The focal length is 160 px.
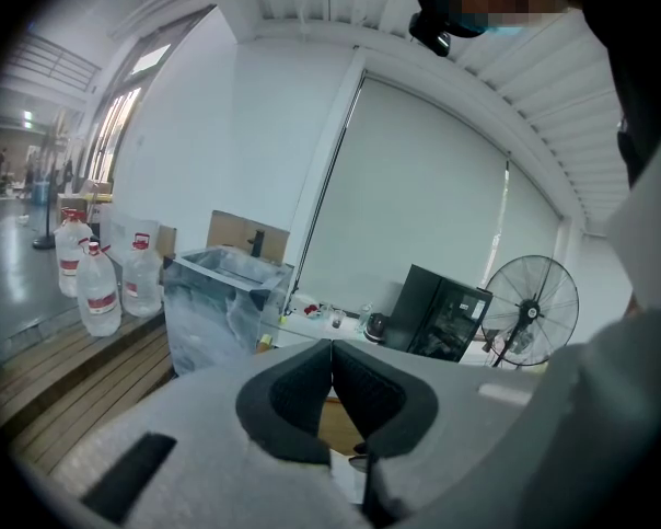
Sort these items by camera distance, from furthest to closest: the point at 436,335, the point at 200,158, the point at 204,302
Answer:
the point at 200,158 → the point at 436,335 → the point at 204,302

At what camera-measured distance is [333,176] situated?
120.0 cm

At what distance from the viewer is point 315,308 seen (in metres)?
1.23

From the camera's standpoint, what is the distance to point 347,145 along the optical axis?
1146 mm

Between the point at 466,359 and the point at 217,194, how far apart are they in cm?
276.5

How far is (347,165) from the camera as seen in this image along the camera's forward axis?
3.877 feet

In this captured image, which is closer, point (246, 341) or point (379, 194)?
point (246, 341)

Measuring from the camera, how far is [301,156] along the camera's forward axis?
0.97 metres

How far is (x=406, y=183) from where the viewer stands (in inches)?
47.27

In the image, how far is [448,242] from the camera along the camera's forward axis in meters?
1.29

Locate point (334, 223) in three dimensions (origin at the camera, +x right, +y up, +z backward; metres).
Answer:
(0.030, 0.320, -1.273)

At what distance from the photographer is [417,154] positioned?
1149 mm

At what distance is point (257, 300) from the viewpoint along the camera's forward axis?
57.7 centimetres

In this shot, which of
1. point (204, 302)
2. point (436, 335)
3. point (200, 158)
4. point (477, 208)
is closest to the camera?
point (204, 302)

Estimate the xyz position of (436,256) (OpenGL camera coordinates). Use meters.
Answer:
(0.937, 0.063, -1.319)

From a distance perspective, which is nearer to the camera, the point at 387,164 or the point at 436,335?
the point at 436,335

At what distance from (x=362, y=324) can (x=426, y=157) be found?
1.54 meters

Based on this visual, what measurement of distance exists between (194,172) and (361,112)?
57.54 inches

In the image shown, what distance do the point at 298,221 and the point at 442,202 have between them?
1.23 m

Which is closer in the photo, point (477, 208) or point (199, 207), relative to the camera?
point (199, 207)

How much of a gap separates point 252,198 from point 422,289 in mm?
1236

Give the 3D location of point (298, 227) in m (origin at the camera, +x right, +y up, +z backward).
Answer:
(-0.211, 0.244, -1.052)

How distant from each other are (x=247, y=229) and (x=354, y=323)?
3.683 ft
